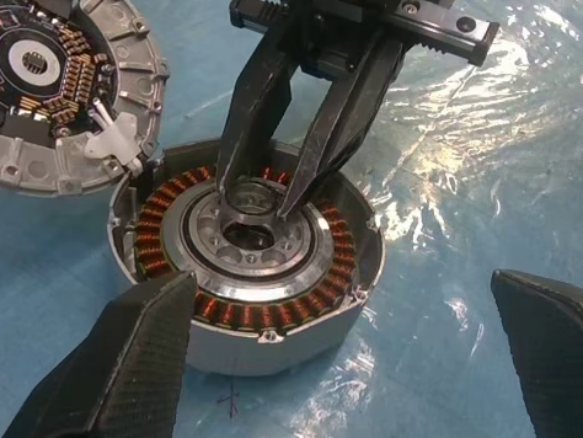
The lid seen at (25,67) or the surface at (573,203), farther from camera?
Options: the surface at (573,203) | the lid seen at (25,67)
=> the surface at (573,203)
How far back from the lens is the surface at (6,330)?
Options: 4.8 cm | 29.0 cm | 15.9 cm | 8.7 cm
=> 15.9 cm
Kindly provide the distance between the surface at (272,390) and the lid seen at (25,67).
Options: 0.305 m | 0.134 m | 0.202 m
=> 0.134 m
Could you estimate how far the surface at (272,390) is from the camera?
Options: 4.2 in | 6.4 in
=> 6.4 in
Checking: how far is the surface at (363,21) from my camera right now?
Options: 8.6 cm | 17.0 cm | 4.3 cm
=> 17.0 cm
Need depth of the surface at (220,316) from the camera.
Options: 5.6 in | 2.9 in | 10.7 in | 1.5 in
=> 5.6 in
